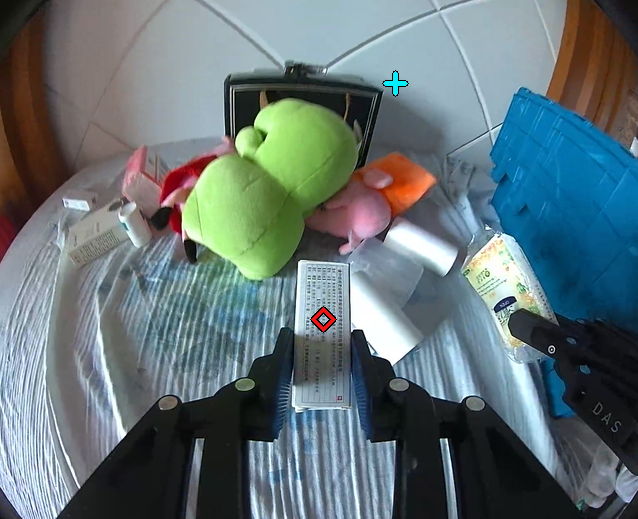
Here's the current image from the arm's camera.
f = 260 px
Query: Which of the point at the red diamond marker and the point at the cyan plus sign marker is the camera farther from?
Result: the point at the cyan plus sign marker
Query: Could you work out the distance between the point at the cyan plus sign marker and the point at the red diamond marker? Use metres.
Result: 0.627 m
